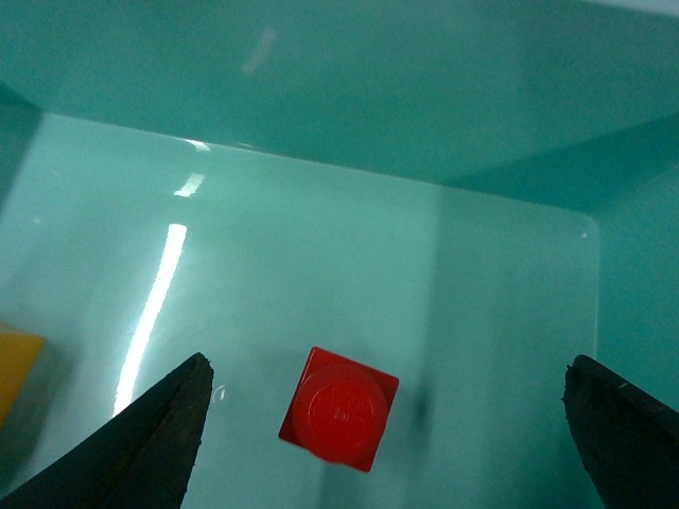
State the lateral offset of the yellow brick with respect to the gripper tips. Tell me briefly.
It's 13.6cm left.
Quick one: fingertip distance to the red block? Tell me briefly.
2.7cm, roughly.
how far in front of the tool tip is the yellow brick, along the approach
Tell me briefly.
Close to 4.5cm.
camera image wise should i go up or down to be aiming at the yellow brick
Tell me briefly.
Nudge it down.
